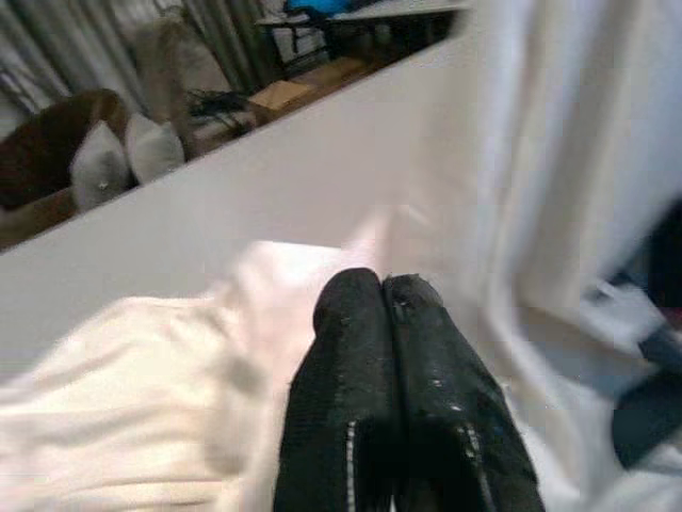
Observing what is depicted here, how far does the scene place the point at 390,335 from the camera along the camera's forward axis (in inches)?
2.94

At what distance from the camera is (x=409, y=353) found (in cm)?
6.8

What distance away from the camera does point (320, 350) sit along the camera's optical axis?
6.9cm

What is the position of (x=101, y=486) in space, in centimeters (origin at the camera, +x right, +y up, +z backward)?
(-12.6, -12.0, -22.4)

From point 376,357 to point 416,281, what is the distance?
0.086 ft

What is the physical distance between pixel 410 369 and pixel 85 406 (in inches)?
11.46

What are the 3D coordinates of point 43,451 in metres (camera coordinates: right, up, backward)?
(-0.180, -0.117, -0.258)

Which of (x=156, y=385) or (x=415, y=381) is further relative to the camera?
(x=156, y=385)

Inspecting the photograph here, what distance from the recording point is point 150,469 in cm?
22.6

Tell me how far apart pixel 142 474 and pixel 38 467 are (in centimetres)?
7.6

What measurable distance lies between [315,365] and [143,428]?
23.3 cm

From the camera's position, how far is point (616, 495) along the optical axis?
0.569 feet

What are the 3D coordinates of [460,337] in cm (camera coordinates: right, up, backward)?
(2.0, -1.4, -7.3)

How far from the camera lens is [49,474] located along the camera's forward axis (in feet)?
0.80

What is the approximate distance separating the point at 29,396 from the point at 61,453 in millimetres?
78

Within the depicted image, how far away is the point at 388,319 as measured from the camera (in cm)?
7.9

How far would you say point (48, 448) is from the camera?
0.849 ft

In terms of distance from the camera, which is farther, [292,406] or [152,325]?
[152,325]

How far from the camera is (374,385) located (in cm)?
6.1

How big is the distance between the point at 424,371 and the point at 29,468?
0.29 meters

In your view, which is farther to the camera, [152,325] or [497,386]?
[152,325]
